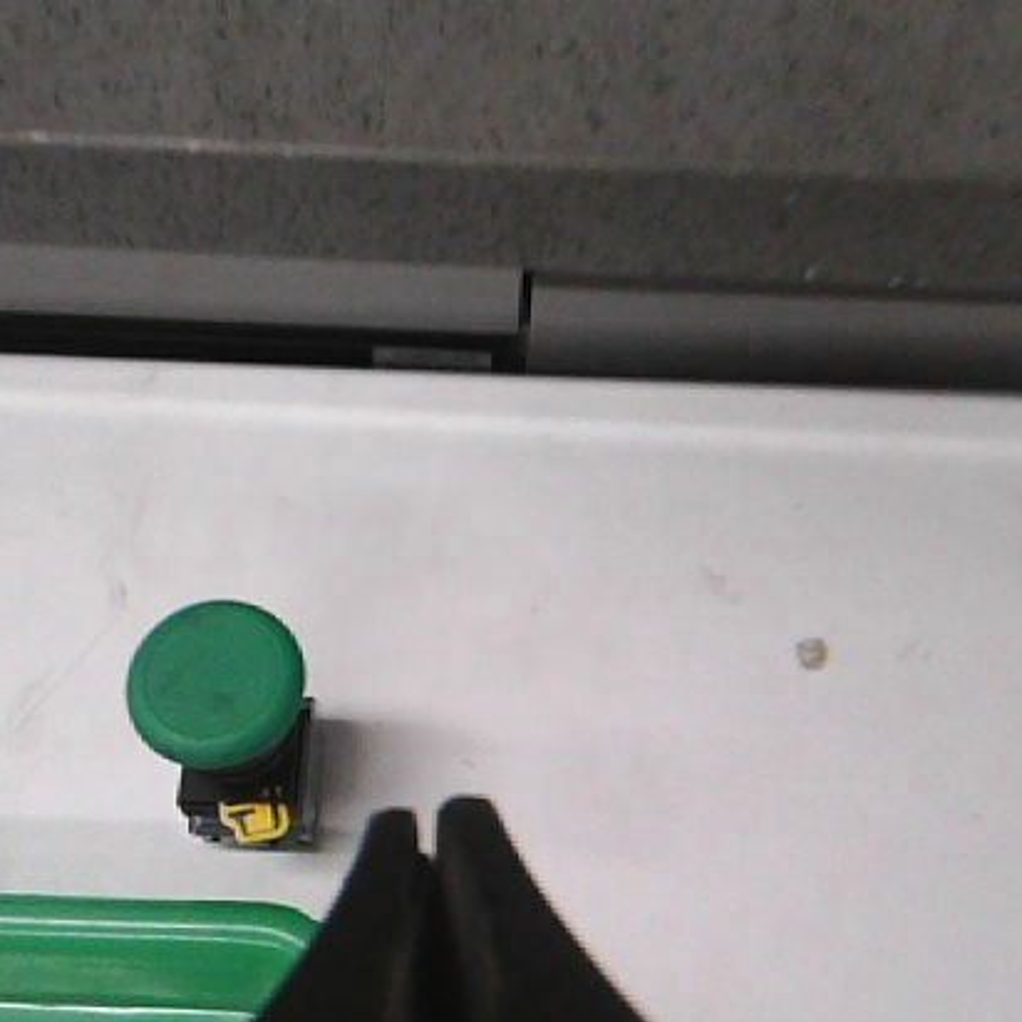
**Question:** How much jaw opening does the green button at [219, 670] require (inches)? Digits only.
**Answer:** 1.4

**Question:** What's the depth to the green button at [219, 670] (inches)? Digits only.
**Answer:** 10.1

